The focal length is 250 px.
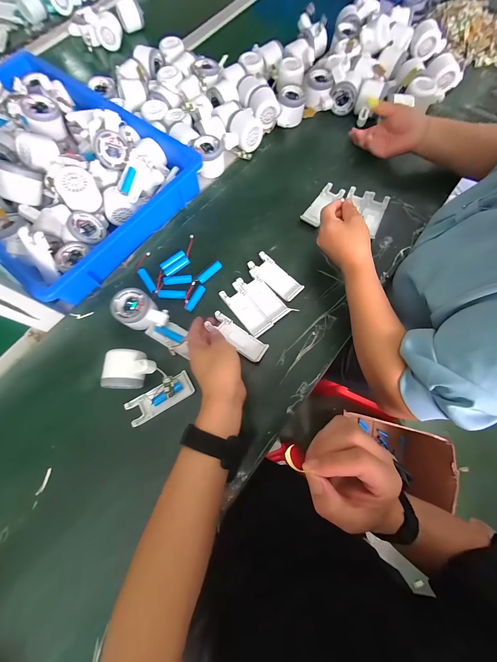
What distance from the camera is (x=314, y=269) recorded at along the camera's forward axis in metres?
0.46

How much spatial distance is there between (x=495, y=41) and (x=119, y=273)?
1.09 m

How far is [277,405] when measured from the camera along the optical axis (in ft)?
1.31

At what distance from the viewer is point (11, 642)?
32.6cm

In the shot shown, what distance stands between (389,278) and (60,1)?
48.43 inches

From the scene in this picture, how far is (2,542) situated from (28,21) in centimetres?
132.9

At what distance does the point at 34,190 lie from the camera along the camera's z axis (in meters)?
0.43

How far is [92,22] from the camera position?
66.1cm

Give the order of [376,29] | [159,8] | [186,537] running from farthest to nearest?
[159,8] > [376,29] > [186,537]

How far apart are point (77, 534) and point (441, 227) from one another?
72.4 cm

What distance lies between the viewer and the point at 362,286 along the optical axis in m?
0.35

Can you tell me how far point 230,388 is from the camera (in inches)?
11.46

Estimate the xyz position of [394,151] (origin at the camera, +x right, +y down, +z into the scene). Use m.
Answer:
(0.294, -0.361, 0.499)

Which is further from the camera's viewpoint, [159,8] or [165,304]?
[159,8]

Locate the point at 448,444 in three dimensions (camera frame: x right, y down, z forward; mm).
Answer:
(668, 380, 828)

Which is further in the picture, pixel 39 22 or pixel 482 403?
pixel 39 22

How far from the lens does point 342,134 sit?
565mm

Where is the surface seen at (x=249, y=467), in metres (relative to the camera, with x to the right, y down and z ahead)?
(0.002, 0.202, 0.367)

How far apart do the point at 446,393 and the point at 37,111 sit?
0.80 metres

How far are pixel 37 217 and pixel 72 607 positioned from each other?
61.0cm

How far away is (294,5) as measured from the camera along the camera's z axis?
801 millimetres

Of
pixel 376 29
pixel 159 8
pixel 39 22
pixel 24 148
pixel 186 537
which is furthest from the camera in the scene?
pixel 159 8

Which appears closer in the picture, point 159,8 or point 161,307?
point 161,307
